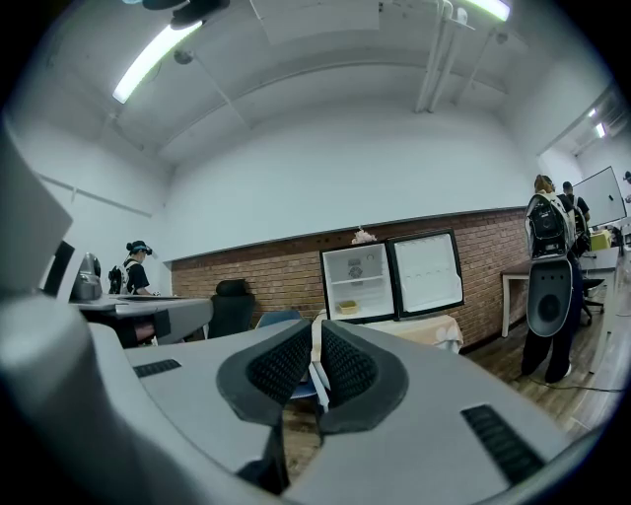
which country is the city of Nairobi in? Kenya
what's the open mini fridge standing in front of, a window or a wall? Wall
What's the z-distance of pixel 438,326 from the camera? 59.1 centimetres
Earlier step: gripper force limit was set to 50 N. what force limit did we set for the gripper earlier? The gripper force limit was set to 50 N.
What distance separates pixel 384,264 from the camera? 89.6 centimetres
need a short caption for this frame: A fisheye wrist-camera view of a workspace with an open mini fridge by a brick wall and people working at the sides.
Estimate the extra distance from the camera to pixel 247,210 compared with the yellow container at 346,307. 46.3 centimetres
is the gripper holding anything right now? No, the jaws don't appear to be gripping anything.
So which is further, pixel 382,242 or pixel 265,311? pixel 265,311
